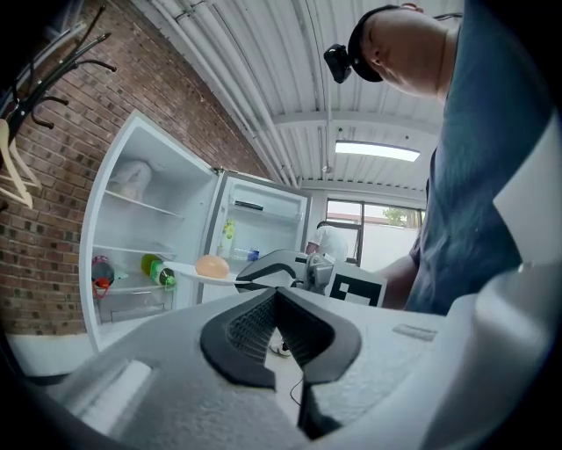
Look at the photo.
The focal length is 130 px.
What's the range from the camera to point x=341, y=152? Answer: 160.1cm.
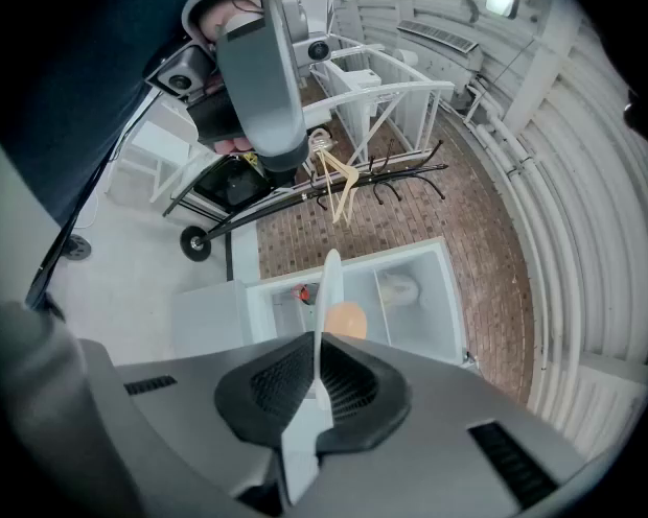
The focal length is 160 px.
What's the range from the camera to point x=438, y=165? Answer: 63.7cm.
